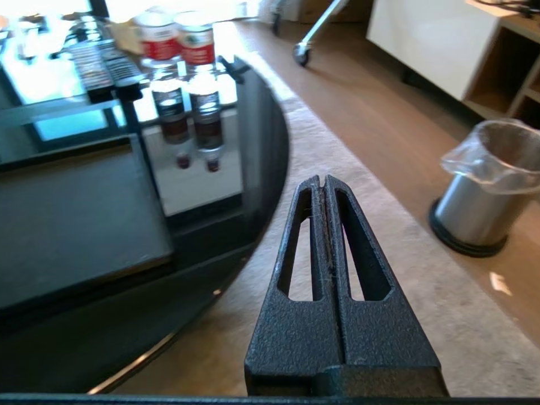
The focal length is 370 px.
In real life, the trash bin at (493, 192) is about 35.5 cm long.
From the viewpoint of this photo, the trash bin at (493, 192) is 77.2 cm away.
